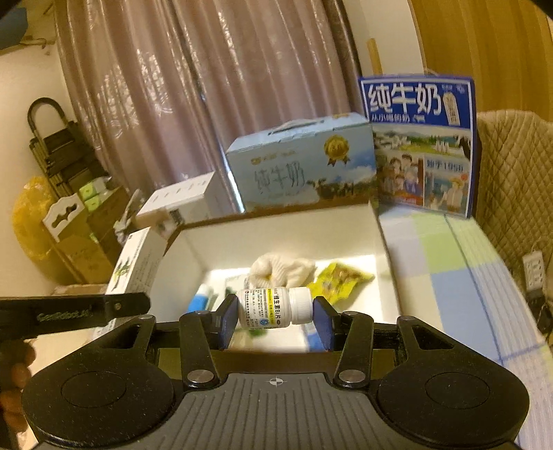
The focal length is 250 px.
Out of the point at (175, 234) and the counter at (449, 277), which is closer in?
the counter at (449, 277)
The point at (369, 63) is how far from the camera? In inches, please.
~32.2 in
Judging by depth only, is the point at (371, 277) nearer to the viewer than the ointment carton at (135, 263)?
no
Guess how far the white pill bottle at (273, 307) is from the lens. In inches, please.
~5.6 in
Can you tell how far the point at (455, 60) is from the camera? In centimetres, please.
~36.5 cm
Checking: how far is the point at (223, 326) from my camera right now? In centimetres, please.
~10.4 cm
